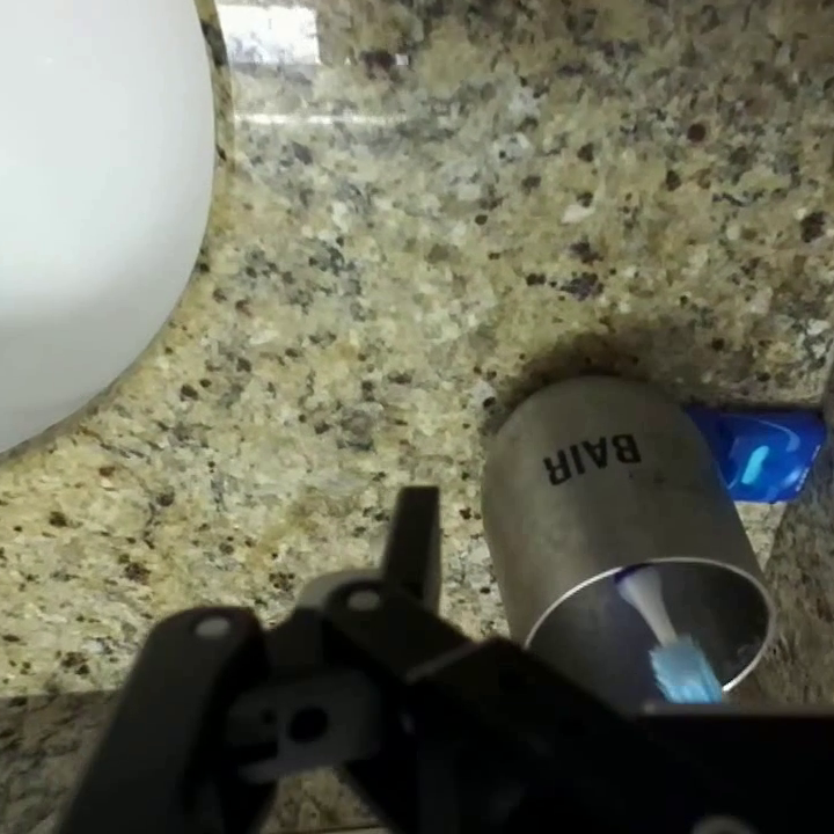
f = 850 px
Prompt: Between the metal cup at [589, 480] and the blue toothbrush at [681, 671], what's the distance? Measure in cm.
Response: 9.7 cm

